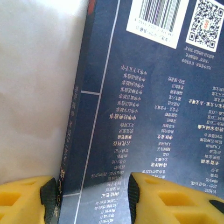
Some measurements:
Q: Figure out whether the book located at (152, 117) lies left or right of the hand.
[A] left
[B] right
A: [B]
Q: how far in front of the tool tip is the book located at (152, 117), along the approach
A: 1.5 cm
